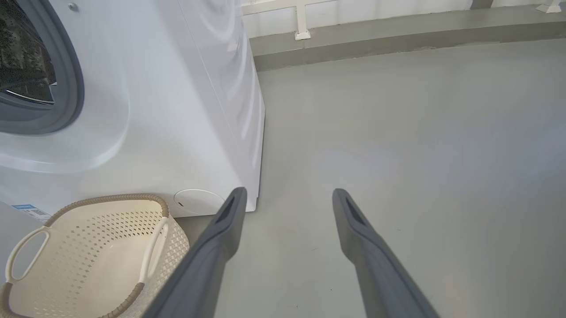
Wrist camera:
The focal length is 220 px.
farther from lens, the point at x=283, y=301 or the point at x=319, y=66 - The point at x=319, y=66.
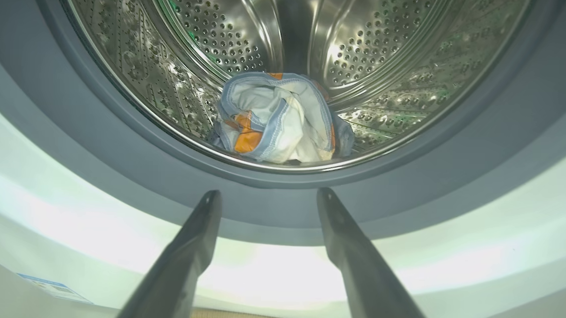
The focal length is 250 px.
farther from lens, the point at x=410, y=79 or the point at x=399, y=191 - The point at x=410, y=79.
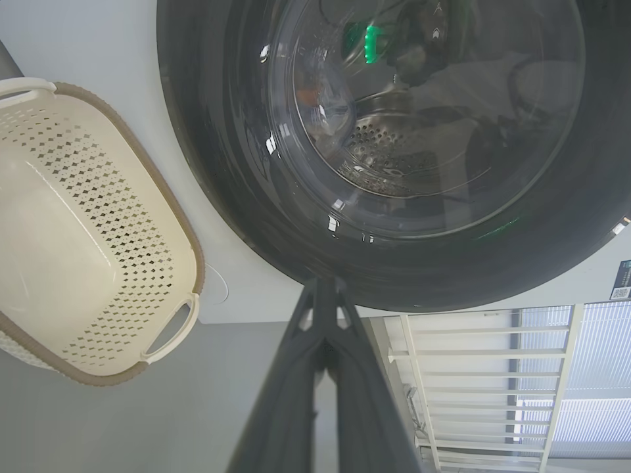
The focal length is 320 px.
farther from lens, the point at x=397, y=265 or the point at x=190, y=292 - The point at x=190, y=292.
